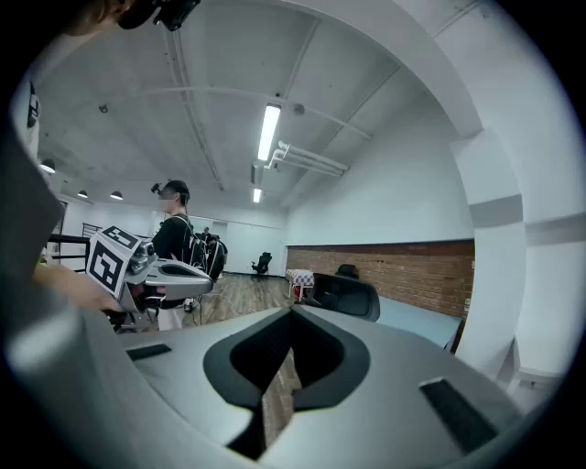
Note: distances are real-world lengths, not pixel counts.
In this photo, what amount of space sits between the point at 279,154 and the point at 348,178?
1.186 meters

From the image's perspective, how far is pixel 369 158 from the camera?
5.487ft

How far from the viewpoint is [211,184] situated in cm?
464.3

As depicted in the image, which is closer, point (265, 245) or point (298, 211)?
point (298, 211)

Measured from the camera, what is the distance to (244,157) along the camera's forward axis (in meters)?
2.867

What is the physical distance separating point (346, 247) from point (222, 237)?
4.536 metres

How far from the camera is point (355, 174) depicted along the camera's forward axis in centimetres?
194.9

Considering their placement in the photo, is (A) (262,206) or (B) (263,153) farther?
(A) (262,206)

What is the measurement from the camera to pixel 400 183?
1.229 m

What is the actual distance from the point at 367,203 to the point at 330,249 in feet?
4.011

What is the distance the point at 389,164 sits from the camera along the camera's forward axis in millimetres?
1358

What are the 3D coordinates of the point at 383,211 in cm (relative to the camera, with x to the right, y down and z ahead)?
(107.9, -26.5, 145.3)

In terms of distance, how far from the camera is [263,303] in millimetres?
2632

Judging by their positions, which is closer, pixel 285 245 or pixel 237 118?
pixel 237 118

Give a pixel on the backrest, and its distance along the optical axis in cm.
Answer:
(350, 295), 49.3 cm

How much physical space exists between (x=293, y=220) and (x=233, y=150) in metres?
2.817

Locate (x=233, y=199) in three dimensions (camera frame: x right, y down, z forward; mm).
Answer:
(-2287, -1315, 4967)

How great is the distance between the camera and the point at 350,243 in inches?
77.23
